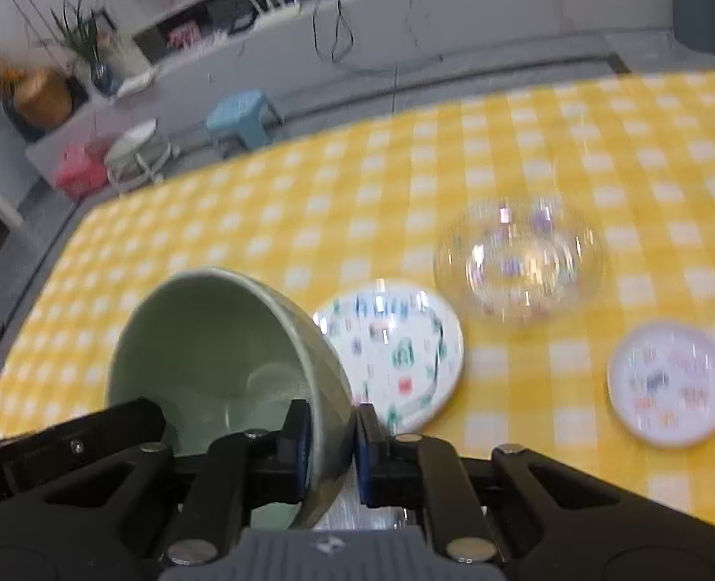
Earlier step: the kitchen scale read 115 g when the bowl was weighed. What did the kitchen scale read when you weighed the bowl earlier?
The scale read 115 g.
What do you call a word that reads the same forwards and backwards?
A palindrome
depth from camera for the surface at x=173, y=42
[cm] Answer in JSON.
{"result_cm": 186}
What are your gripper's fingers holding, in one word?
Bowl
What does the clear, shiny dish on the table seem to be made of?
It seems to be made of clear glass or plastic.
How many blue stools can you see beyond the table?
Just one
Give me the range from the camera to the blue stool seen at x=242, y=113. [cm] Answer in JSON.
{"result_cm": 147}
